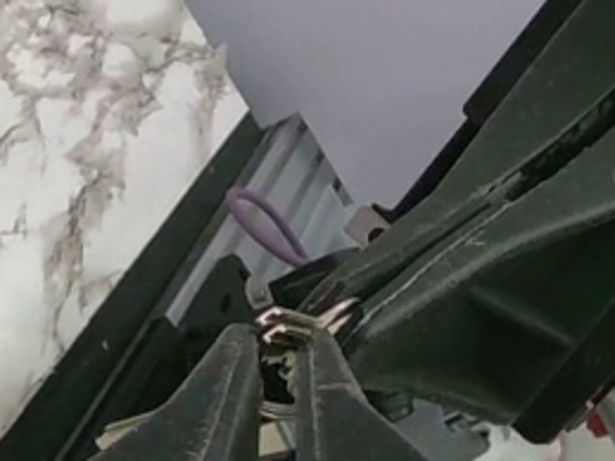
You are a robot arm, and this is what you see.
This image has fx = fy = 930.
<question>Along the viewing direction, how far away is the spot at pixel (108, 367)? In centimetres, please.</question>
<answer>About 48.3 centimetres.</answer>
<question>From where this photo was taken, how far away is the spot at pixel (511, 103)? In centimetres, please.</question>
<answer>20.3 centimetres.</answer>
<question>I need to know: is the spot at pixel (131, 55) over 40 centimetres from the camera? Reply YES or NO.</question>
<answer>YES</answer>
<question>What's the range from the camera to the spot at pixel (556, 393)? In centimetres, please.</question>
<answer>The spot at pixel (556, 393) sits about 21.8 centimetres away.</answer>
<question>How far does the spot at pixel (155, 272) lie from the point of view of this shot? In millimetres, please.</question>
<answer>I'd estimate 543 millimetres.</answer>
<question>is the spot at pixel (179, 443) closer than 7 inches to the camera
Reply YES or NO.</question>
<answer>YES</answer>
